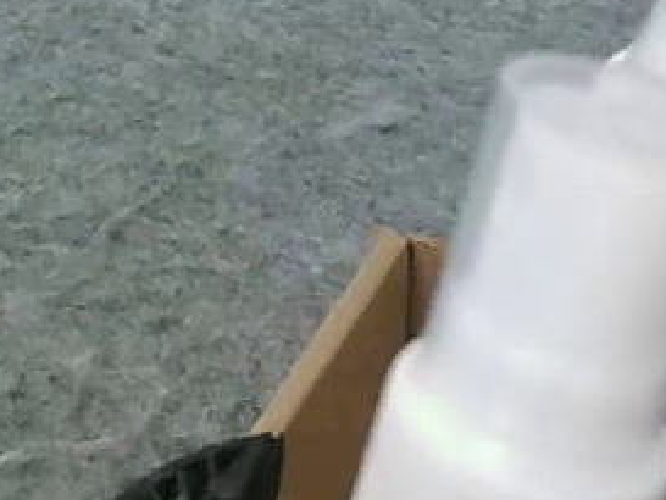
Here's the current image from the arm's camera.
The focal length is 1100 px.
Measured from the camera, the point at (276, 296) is 357 millimetres away.
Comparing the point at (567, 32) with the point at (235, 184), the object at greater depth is the point at (567, 32).
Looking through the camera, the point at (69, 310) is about 350 millimetres away.
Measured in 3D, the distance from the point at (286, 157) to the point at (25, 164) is 89 millimetres.
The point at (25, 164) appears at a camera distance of 393 millimetres.
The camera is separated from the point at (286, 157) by 401 millimetres.
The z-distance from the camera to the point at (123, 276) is 360 millimetres.
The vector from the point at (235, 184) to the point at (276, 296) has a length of 54 millimetres.
